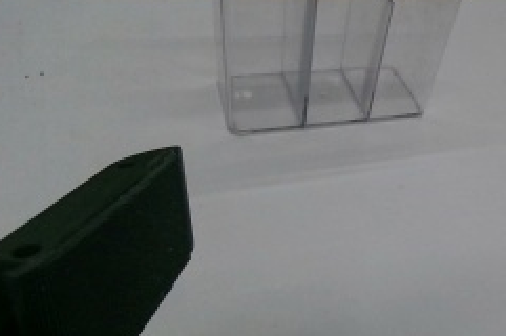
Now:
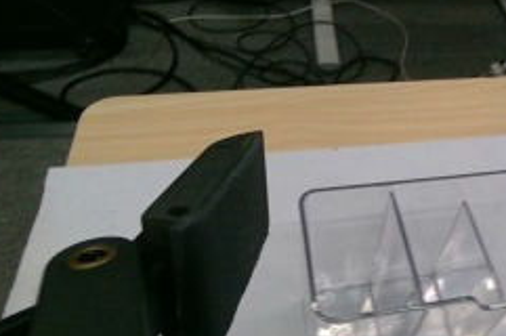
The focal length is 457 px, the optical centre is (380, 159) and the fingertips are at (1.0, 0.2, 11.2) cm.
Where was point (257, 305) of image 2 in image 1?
[173, 84]
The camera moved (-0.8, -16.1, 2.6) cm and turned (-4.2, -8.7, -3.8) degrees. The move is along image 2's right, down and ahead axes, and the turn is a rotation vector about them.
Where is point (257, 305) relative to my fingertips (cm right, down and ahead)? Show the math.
Same point in image 1: (173, 84)
Lens distortion: small
Corrected for the turn = (173, 84) rotated by (4.2, 8.7, 3.8) degrees = (256, 43)
Disparity in y = 43 - 305 = -262 px
Pixels from centre = 43 - 159 = -116 px
Depth = (focal length · move down - pixels from centre · move ahead) / disparity = (457 · (-16.1) - (-116) · 2.6) / (-262) = (-7357.7 - (-301.6)) / (-262) = -7056.1 / (-262) = 26.9 cm
Right of the camera = (x - centre x) · depth / focal length = (257 - 380) · 26.9 / 457 = -7.2 cm
Down from the camera = (y - centre y) · depth / focal length = (305 - 159) · 26.9 / 457 = 8.6 cm
Offset = (right, down, depth) - fingertips = (-7.2, 8.6, 26.9) - (1.0, 0.2, 11.2) = (-8.2, 8.4, 15.7) cm
Between the fingers? no
